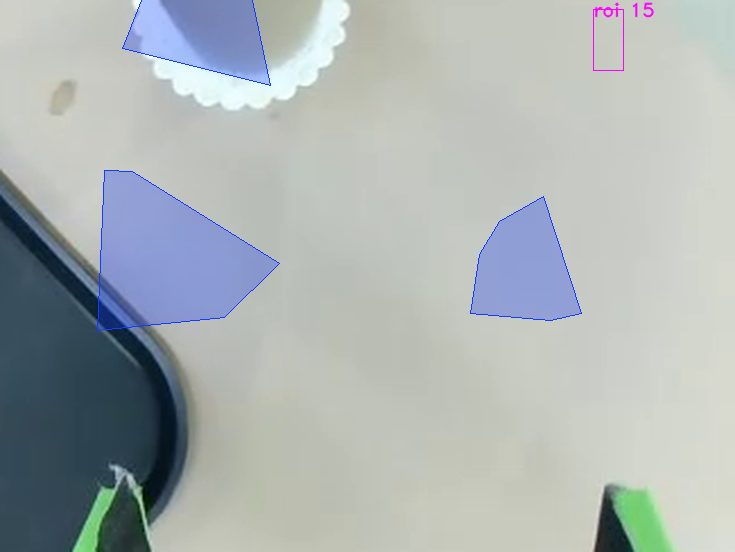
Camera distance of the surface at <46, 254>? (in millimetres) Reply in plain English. 338 mm from the camera.
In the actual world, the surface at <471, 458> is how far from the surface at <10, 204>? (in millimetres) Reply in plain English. ~233 mm
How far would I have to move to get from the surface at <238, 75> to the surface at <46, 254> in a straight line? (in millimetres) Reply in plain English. Roughly 115 mm.
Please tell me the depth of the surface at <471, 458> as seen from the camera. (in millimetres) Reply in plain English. I'd estimate 364 mm.
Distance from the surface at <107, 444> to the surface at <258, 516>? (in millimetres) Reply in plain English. Estimated: 75 mm.
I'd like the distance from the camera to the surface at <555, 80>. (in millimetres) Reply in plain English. The depth is 370 mm.
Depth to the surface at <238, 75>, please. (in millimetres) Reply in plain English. It's about 354 mm away.
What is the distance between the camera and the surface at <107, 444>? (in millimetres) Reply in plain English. About 343 mm.
